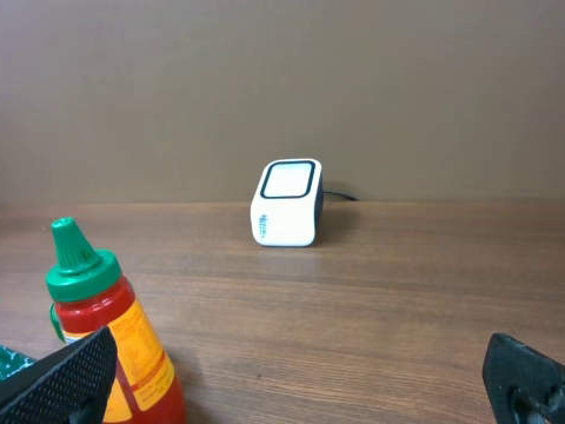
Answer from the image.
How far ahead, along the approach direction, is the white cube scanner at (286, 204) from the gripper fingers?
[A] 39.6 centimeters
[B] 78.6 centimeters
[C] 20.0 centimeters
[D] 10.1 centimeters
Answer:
[A] 39.6 centimeters
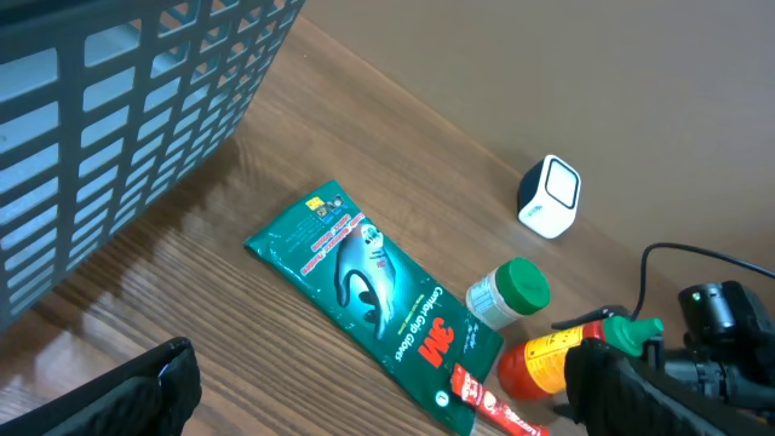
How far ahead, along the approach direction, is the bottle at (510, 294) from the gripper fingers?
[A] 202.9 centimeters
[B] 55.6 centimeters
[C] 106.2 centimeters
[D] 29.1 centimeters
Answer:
[D] 29.1 centimeters
